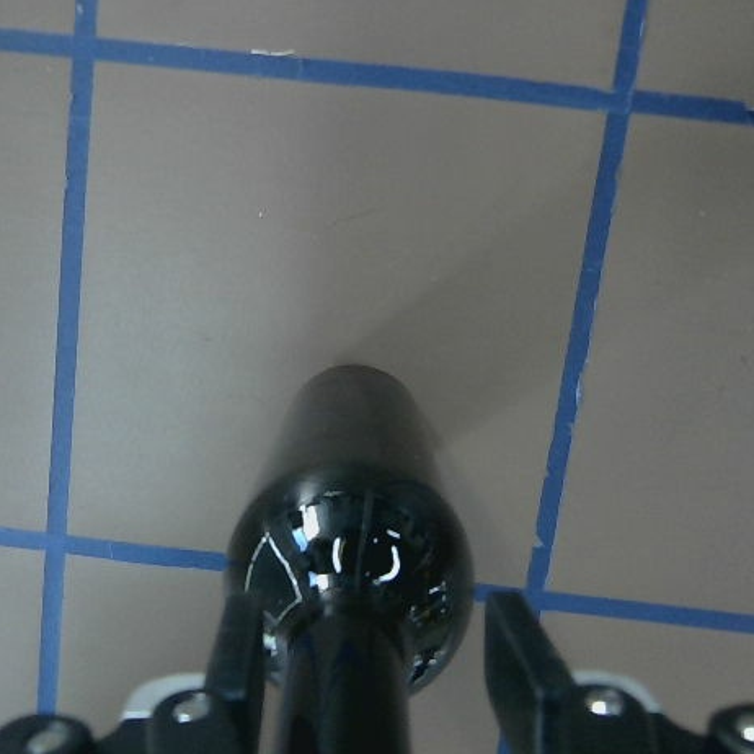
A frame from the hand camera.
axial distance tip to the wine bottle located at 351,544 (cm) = 3
